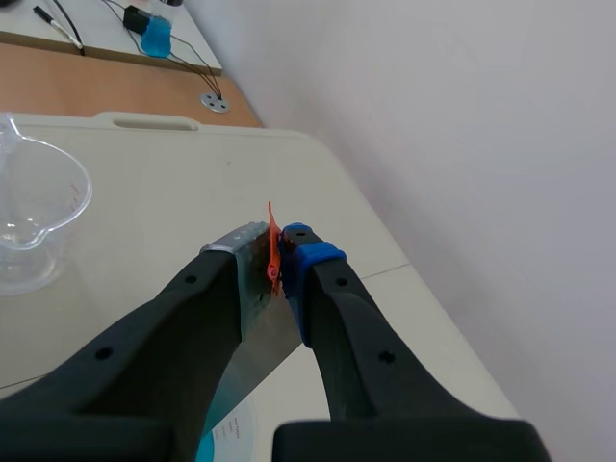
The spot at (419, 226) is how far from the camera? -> 67.3 cm
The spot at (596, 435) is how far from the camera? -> 50.9 cm
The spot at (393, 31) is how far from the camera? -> 65.1 cm
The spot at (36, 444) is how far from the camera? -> 4.0 cm
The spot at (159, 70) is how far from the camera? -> 89.7 cm
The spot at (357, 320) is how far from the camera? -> 7.4 cm
